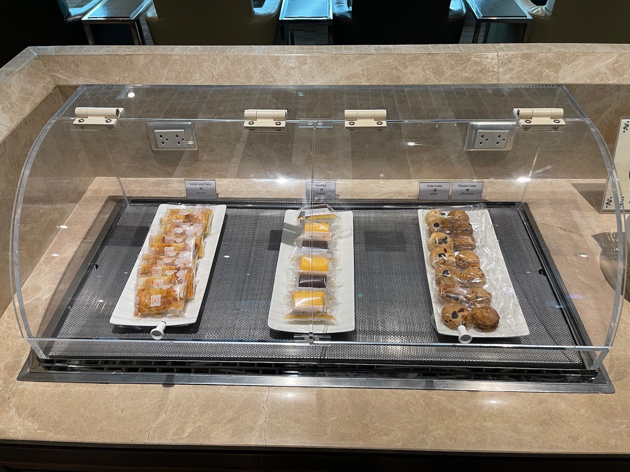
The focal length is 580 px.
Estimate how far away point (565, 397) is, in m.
1.064
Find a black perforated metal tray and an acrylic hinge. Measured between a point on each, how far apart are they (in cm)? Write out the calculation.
Black perforated metal tray: at (372, 275), depth ≈ 124.3 cm
Acrylic hinge: at (540, 118), depth ≈ 117.5 cm
Offset in the image plane ≈ 46.7 cm
Depth offset = 124.3 − 117.5 = 6.8 cm
Straight-line distance = √(offset in the image plane² + depth offset²) = √(46.7² + 6.8²) = 47.2 cm
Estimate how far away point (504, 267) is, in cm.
123.9
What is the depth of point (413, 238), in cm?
132.7
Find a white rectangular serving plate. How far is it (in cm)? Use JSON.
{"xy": [488, 266], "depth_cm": 124.8}
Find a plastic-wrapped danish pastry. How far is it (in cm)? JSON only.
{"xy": [171, 275], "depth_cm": 121.4}
